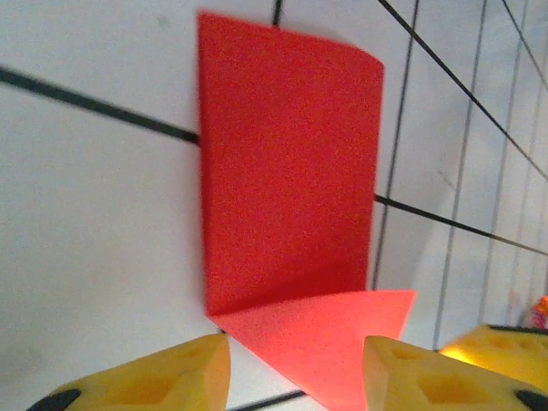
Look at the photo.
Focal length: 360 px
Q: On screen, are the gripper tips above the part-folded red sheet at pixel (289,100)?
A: No
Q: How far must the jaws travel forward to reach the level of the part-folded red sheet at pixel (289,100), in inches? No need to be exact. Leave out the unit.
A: 3
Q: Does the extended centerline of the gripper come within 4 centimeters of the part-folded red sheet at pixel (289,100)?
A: No
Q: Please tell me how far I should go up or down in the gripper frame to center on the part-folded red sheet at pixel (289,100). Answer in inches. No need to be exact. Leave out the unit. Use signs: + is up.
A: 2
